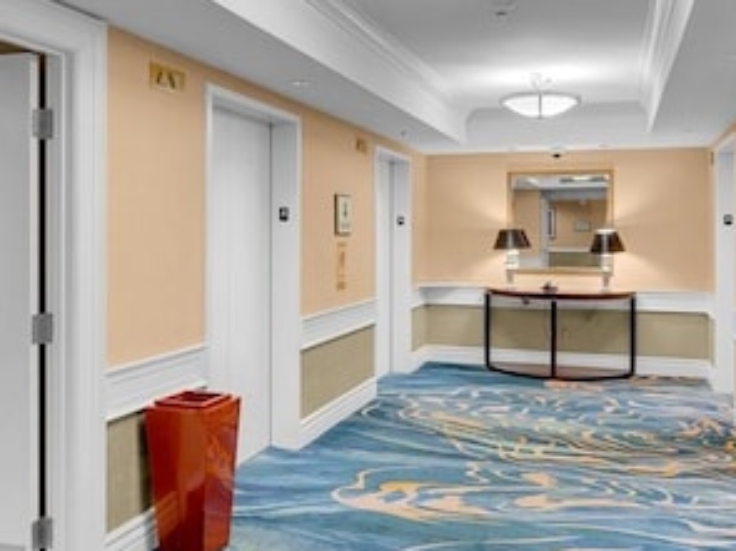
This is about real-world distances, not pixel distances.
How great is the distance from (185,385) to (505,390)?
4.03 meters

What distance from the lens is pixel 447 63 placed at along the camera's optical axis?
19.0 ft

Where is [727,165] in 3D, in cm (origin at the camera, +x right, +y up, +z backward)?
(314, 96, -709)

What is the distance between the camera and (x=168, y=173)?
382cm

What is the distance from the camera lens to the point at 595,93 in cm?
704

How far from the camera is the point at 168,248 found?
3.83 m

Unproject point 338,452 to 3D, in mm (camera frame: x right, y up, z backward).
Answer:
(-195, -1159, -5370)

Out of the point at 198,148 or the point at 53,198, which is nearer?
the point at 53,198

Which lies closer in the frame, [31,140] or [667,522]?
[31,140]

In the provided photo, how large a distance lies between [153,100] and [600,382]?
5.39 m

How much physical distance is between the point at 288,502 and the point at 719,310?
4760mm

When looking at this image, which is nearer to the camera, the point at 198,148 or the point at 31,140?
the point at 31,140

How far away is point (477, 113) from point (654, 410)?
3.46m

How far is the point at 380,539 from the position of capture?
3.82 meters

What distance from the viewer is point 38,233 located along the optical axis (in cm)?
316

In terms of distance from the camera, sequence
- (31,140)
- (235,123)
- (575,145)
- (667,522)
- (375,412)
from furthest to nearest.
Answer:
(575,145) > (375,412) > (235,123) > (667,522) > (31,140)

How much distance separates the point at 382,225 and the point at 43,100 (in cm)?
506

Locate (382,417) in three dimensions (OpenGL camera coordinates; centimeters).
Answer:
(12, -109, -631)

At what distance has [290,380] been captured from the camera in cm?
542

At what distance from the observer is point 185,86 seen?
3.97m

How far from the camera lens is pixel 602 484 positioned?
4614 mm

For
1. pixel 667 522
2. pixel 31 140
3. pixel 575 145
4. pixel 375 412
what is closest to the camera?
pixel 31 140

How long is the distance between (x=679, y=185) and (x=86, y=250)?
6.52 meters
